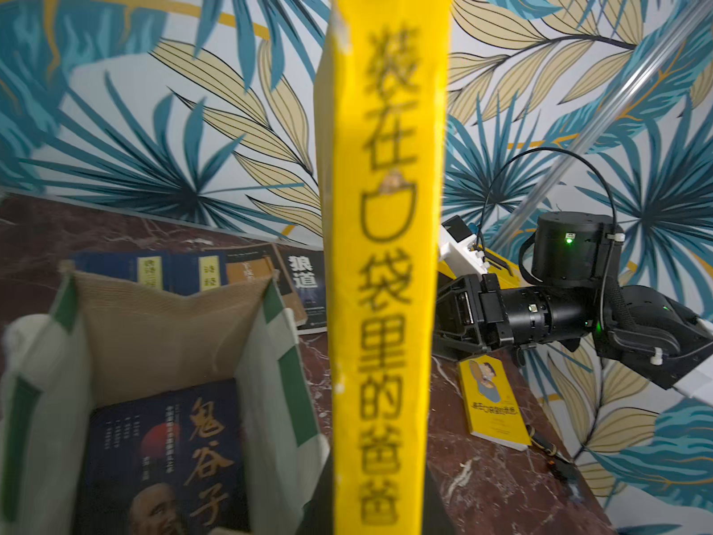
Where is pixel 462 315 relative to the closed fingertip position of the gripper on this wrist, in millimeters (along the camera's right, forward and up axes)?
(94, 180, 8)

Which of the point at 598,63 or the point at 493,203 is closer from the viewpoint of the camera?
the point at 598,63

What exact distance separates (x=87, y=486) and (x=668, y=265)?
103.3cm

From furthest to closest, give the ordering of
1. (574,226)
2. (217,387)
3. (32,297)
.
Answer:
1. (32,297)
2. (217,387)
3. (574,226)

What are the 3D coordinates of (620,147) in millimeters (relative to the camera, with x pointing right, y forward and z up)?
(685, 734, 292)

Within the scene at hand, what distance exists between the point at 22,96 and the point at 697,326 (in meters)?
0.898

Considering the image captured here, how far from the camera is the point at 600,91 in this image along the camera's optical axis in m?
0.737

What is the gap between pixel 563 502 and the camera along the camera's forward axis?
594 millimetres

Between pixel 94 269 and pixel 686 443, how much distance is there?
113.2 centimetres

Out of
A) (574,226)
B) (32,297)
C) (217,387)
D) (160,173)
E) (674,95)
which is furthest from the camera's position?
(674,95)

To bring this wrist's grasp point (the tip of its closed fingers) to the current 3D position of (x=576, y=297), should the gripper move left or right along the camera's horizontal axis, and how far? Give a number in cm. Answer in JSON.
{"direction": "right", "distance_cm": 21.7}

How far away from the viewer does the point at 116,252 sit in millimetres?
543

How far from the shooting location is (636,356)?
0.833 ft

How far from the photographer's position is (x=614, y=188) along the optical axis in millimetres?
736

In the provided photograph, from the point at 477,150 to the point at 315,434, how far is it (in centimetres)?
75.2

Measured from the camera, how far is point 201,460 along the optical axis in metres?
0.357

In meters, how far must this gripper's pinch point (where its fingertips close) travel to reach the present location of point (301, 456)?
0.195

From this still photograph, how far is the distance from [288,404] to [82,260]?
44.7cm

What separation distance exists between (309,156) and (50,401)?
55.2 cm

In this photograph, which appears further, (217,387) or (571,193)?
(571,193)

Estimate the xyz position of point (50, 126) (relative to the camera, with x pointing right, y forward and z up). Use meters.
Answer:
(-0.497, 0.517, 0.215)

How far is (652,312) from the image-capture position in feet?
0.848

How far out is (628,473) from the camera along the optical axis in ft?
2.102

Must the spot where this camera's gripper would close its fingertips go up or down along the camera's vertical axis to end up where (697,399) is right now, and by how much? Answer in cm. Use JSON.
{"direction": "down", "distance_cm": 6.0}

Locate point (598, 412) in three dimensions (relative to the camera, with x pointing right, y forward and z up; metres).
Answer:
(0.599, 0.704, -0.335)

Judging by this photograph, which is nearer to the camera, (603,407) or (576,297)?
(576,297)

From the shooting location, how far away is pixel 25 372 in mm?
196
